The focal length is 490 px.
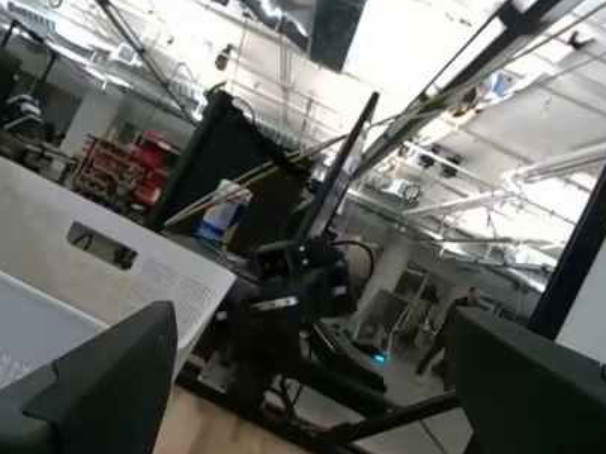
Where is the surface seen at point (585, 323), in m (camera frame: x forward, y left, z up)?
(3.440, -1.926, -0.666)

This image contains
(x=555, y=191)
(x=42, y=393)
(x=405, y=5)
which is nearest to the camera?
(x=42, y=393)

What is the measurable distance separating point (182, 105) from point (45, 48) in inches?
56.11

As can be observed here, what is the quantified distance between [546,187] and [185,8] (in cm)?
391.5

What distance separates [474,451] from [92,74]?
16.399ft

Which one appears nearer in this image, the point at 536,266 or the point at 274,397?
the point at 274,397

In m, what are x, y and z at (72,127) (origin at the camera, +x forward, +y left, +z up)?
(4.642, 2.265, 0.984)

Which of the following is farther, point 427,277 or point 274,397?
point 427,277

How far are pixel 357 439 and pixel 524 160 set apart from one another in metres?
4.783

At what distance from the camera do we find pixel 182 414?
0.548 metres

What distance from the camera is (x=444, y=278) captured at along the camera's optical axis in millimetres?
4799

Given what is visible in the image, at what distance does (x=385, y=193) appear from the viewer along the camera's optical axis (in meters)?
4.978

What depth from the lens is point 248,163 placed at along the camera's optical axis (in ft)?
4.701

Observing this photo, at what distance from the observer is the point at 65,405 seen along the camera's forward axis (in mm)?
59

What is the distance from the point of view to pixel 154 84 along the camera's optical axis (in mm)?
4862

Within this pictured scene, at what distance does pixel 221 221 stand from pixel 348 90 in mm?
3900

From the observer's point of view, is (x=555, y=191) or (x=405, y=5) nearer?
(x=405, y=5)

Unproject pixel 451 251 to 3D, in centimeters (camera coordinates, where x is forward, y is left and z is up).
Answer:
(489.6, -145.2, -24.7)

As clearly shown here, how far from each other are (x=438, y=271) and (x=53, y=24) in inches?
176.85

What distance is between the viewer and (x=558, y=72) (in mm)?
3527

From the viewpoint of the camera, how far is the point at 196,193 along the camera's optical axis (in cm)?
134.4

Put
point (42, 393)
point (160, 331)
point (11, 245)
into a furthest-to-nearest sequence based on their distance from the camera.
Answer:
point (11, 245) > point (160, 331) > point (42, 393)

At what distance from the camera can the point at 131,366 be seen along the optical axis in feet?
0.253
